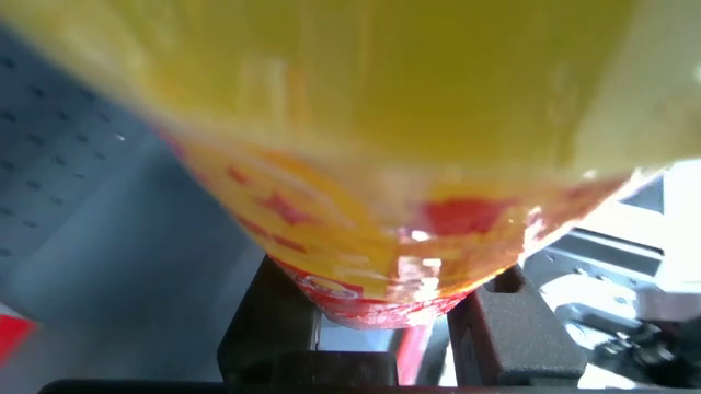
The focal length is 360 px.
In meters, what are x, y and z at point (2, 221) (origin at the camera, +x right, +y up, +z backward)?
(-0.250, -0.016, -0.255)

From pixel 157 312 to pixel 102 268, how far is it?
5.8 centimetres

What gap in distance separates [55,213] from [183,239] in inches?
4.22

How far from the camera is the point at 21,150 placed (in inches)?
9.77

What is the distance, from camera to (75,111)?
0.27 m

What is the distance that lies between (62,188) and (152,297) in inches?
4.74

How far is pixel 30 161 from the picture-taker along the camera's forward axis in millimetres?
256

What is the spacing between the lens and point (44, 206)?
27.9 cm

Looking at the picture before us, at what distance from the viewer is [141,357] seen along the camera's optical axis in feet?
0.81

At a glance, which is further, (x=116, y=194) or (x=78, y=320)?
(x=116, y=194)

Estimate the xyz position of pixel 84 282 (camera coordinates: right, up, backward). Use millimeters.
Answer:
(-200, -62, -266)

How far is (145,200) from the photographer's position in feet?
0.99

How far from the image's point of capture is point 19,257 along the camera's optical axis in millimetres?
271

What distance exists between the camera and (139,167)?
0.32 meters

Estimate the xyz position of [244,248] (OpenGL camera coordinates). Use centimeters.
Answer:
(-8.6, -4.0, -29.1)

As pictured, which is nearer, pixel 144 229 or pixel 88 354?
pixel 88 354

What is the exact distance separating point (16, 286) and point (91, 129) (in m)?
0.13

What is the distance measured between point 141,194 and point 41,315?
11.1 cm

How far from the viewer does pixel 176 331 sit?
0.26 metres

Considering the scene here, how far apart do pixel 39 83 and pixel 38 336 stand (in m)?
0.17

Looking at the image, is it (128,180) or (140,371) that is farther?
(128,180)
